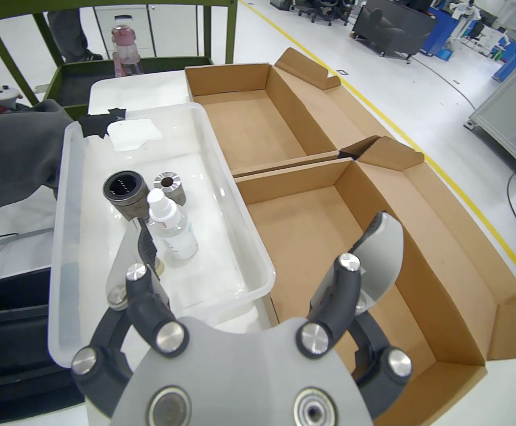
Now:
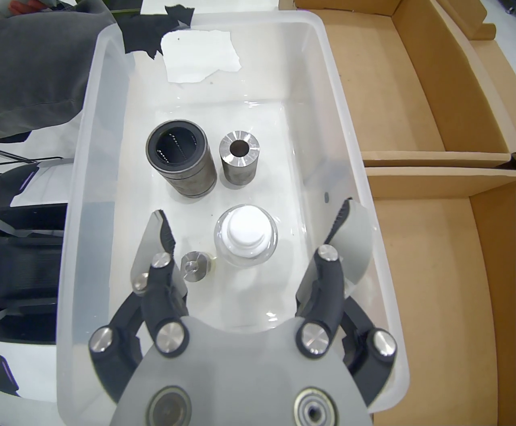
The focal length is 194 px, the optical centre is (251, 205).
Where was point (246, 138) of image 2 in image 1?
[170, 175]
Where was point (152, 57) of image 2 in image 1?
[102, 138]
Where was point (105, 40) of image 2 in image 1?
[70, 131]
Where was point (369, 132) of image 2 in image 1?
[259, 160]
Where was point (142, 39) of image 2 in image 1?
[94, 128]
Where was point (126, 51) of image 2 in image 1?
[84, 136]
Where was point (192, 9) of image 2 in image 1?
[124, 109]
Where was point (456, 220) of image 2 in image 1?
[327, 200]
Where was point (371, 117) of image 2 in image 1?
[259, 152]
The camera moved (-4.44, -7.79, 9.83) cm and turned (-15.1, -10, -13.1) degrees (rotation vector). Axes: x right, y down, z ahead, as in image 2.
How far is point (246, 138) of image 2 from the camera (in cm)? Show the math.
In image 1: (170, 175)
Lens distortion: small
With the camera's turn undone = (170, 175) rotated by (15.1, 10, 13.1) degrees = (217, 108)
Disparity in y = 108 - 138 = -30 px
Pixels from centre = 108 - 205 = -97 px
Depth = (focal length * move down - pixels from centre * move ahead) / disparity = (194 * (-7.79) - (-97) * 9.83) / (-30) = (-1511.26 - (-953.51)) / (-30) = -557.75 / (-30) = 18.6 cm
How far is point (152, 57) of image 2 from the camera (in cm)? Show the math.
In image 1: (102, 138)
Lens distortion: too large to triangulate
Estimated depth: about 18.0 cm
